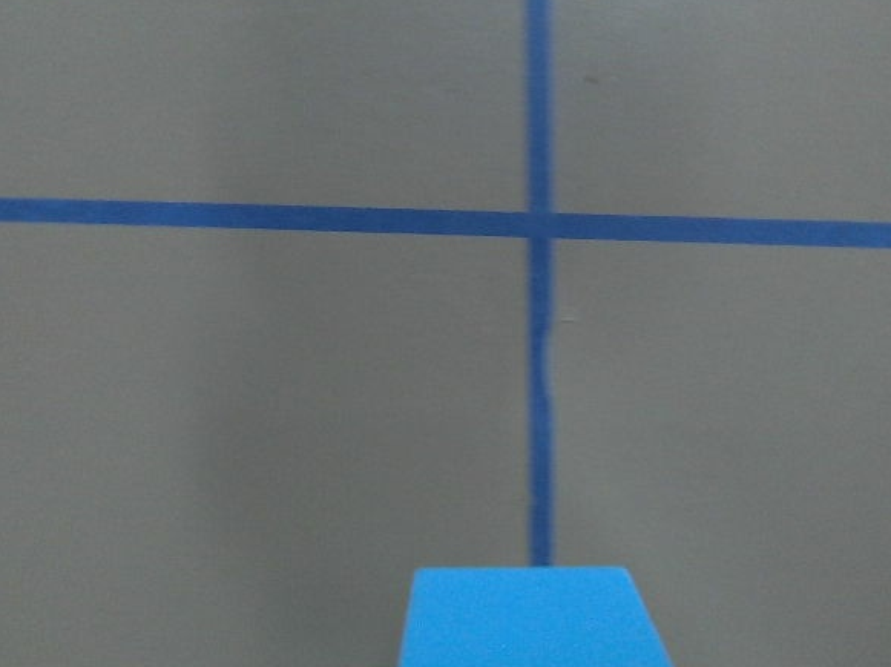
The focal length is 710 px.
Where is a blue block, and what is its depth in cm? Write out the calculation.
Position in the image: (485, 629)
Opposite edges: (405, 629), (655, 629)
Span in the image = 655 - 405 = 250 px
Physical span ≈ 4.4 cm
Depth = focal length * physical span / span in the image = 710 * 4.4 / 250 = 12.5 cm
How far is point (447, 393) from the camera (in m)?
0.282
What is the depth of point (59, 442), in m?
0.292
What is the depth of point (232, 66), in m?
0.275
